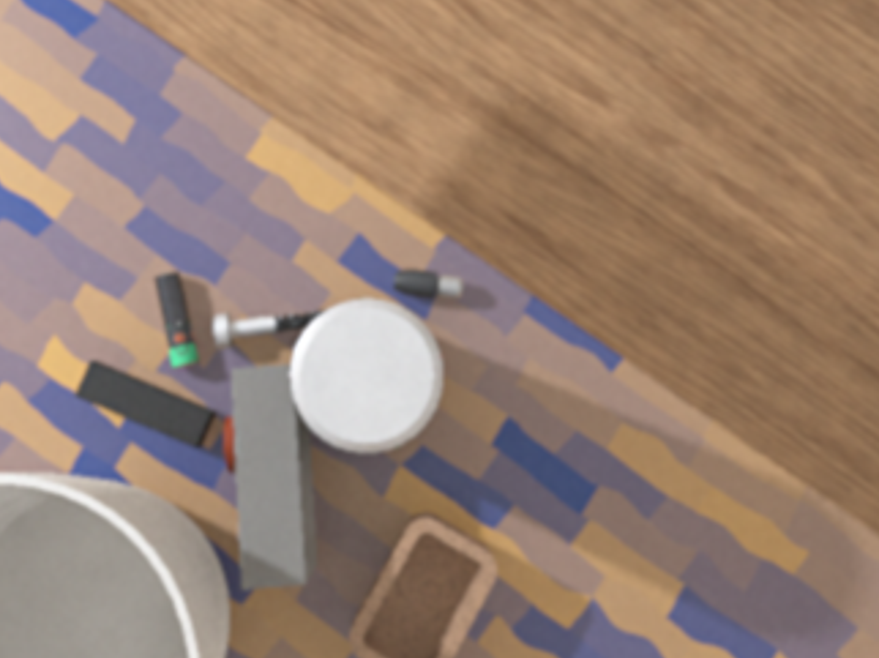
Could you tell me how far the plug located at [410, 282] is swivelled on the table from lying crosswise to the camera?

7 deg

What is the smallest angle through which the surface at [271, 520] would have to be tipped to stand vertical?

90 deg

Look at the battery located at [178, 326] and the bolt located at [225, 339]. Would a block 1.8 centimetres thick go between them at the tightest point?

no

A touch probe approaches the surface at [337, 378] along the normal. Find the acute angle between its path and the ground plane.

90 deg

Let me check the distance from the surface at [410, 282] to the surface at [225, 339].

10.3 centimetres

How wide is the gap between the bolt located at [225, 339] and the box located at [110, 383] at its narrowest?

3.1 centimetres

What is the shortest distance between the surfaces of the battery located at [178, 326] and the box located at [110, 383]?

1.3 centimetres

